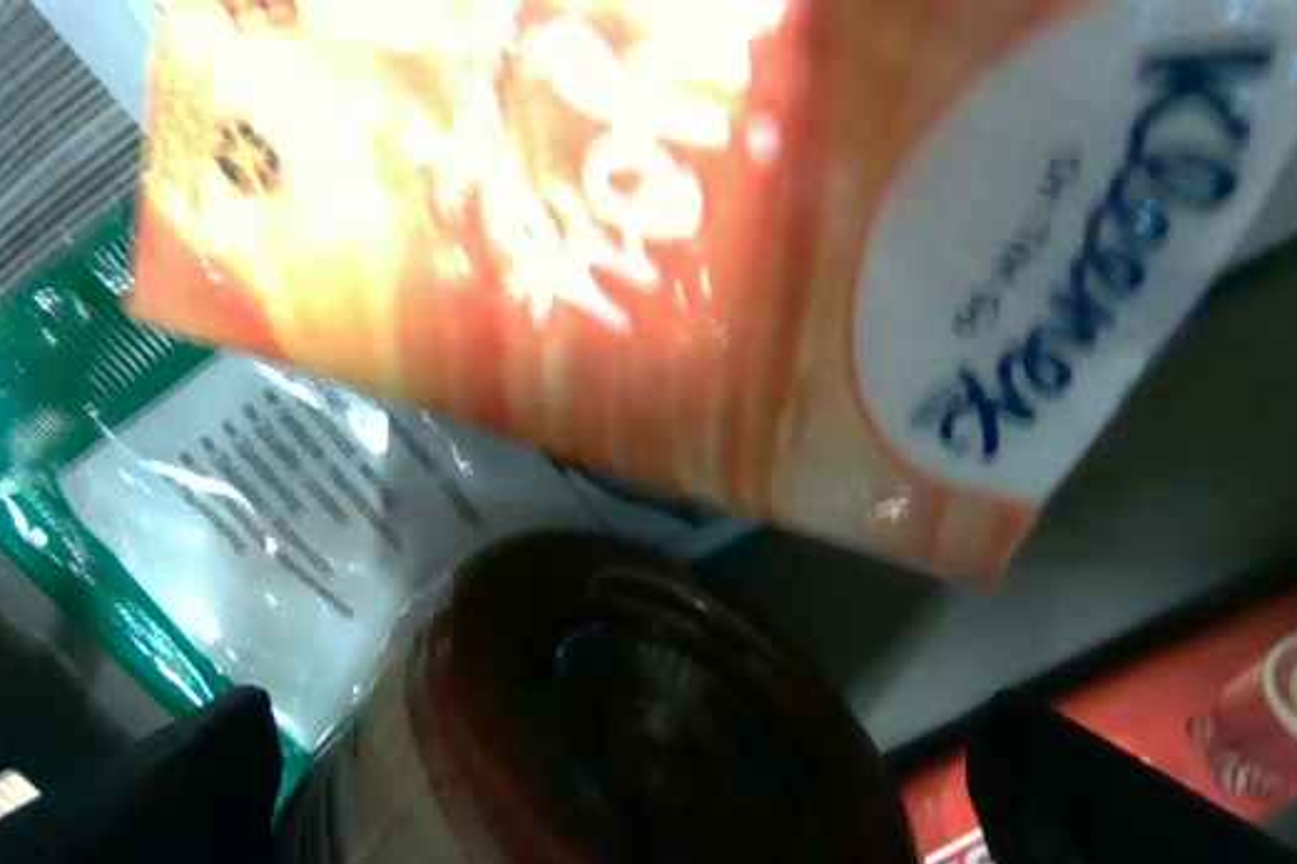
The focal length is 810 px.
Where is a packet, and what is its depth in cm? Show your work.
Position in the image: (787, 250)
Endpoints: (135, 288), (1203, 288)
Size in pixels = 1203 - 135 = 1068 px
Physical size ~ 7.8 cm
Depth = focal length * physical size / size in pixels = 810 * 7.8 / 1068 = 5.9 cm
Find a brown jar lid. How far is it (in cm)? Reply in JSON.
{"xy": [725, 760], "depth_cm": 9.4}
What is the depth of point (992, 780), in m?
0.090
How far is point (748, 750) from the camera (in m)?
0.096
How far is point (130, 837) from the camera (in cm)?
7.1
